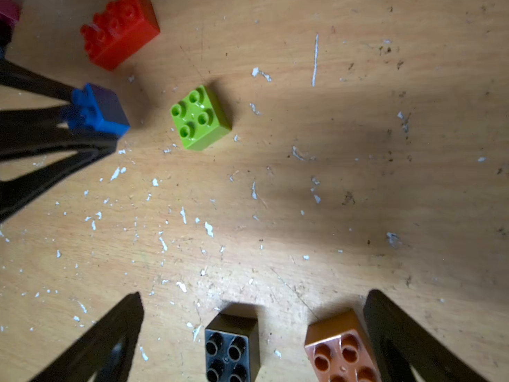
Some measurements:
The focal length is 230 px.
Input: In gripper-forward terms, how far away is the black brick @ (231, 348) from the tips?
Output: 2.1 centimetres
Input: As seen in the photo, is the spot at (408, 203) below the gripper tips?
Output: no
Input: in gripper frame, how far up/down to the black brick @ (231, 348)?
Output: 6.7 centimetres down
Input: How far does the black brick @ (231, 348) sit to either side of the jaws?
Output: 1.0 centimetres to the left
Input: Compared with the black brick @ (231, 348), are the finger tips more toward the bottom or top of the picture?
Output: top
